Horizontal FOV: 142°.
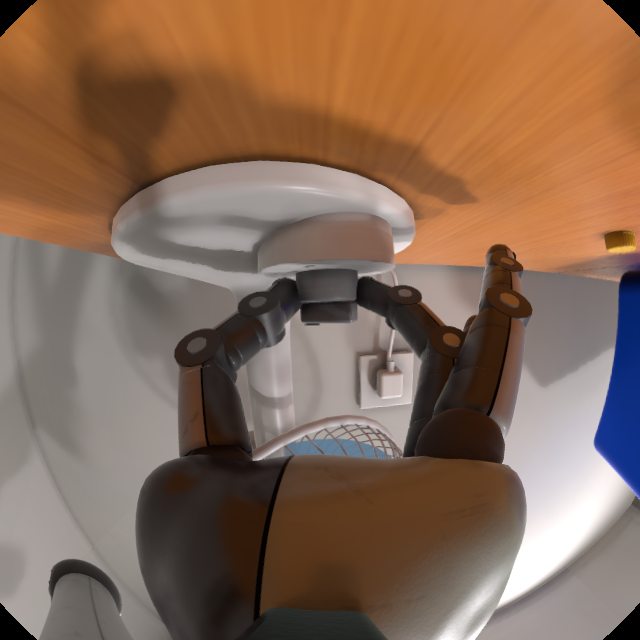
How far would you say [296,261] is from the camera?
0.099 m

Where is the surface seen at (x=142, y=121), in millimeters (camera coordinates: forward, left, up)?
(43, 48, 54)

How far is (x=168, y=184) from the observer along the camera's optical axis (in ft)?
0.242

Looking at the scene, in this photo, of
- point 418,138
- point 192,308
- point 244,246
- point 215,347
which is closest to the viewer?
point 418,138

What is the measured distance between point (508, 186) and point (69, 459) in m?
0.906

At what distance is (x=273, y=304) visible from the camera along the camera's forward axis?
11.1 centimetres

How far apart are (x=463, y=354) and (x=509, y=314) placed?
0.071 ft

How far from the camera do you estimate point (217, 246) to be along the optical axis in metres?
0.108

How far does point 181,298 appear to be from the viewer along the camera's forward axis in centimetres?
35.9

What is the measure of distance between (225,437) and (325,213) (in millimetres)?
86

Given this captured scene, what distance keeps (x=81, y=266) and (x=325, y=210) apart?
0.543 m

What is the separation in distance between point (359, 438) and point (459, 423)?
38.4 centimetres

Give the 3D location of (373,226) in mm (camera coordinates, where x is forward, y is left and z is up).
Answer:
(102, -22, 39)

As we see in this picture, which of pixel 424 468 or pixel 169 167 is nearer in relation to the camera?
pixel 424 468

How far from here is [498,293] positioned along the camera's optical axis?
6.9 cm

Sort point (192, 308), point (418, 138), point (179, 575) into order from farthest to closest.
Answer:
point (192, 308), point (418, 138), point (179, 575)

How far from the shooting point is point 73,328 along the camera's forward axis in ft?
1.161

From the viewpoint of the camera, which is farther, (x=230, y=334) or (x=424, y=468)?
(x=230, y=334)

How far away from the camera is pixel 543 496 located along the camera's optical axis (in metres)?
0.416

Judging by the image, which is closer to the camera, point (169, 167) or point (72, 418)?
point (169, 167)

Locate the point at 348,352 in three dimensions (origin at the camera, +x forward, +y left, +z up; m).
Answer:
(0.371, -0.041, -0.047)

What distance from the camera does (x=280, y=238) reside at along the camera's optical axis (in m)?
0.101

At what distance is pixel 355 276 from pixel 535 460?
68.4 cm
